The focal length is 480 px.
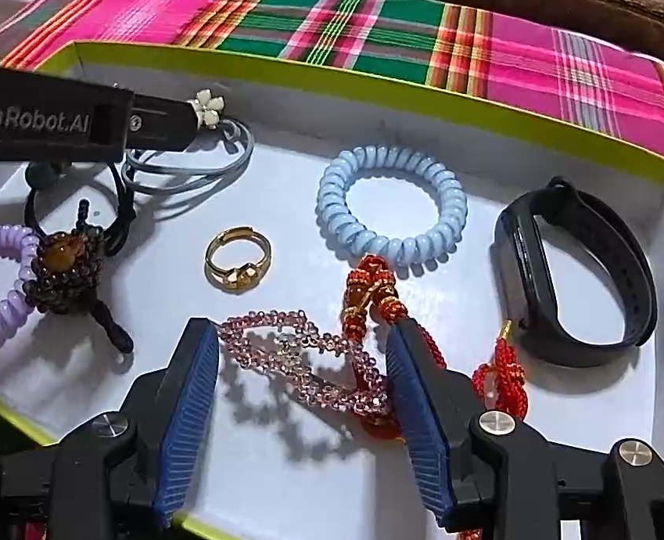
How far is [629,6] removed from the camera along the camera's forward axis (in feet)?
1.021

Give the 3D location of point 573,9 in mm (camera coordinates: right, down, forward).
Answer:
(209, -210, 325)

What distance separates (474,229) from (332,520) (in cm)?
10.5

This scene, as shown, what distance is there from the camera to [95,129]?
3.66 inches

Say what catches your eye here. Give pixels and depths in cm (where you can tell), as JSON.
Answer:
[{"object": "red knotted charm", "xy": [373, 289], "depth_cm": 14.3}, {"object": "brown bead bracelet", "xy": [64, 266]}, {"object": "black wristband", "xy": [576, 274], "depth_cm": 15.4}, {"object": "gold ring", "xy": [236, 258]}, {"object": "light blue spiral tie", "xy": [390, 203]}, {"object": "pink beaded bracelet", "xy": [303, 360]}]

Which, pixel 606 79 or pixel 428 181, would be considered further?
pixel 606 79

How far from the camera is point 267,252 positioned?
0.155 m

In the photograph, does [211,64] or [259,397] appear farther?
[211,64]

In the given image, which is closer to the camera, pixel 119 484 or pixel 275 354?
pixel 119 484

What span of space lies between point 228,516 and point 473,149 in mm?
146

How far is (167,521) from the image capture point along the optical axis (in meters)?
0.068

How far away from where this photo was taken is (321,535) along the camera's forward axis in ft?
0.365

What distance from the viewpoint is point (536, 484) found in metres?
0.066

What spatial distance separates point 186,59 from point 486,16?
183 millimetres

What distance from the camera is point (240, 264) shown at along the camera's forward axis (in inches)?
6.14

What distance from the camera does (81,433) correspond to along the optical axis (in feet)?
0.240

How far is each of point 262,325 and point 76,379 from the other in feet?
0.202

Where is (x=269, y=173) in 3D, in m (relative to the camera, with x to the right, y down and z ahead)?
(-0.024, -0.036, 0.178)
